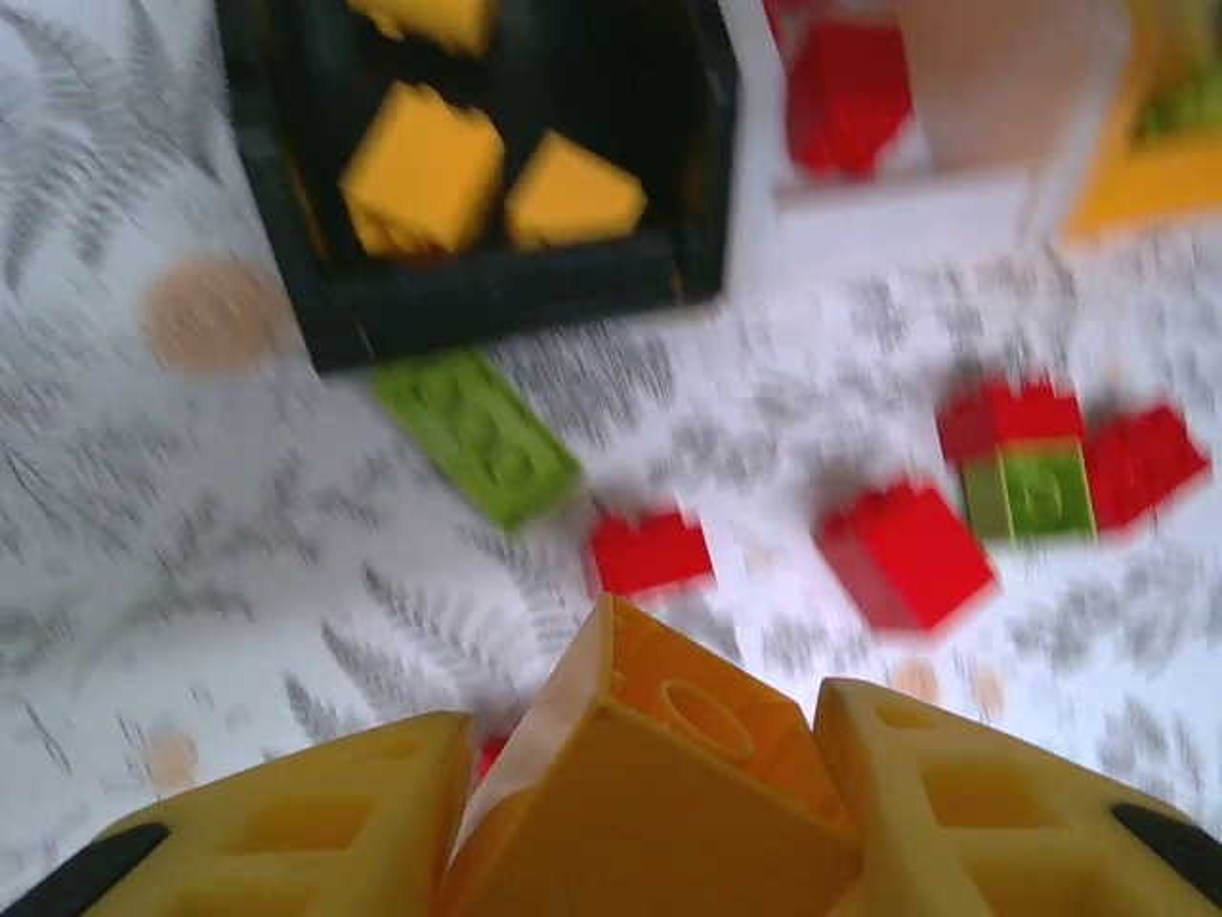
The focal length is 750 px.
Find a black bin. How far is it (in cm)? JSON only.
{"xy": [516, 297], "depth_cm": 20.7}
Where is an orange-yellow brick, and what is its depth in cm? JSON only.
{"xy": [659, 736], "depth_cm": 6.4}
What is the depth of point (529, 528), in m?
0.233
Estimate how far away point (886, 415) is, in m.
0.261
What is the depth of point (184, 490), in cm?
21.8
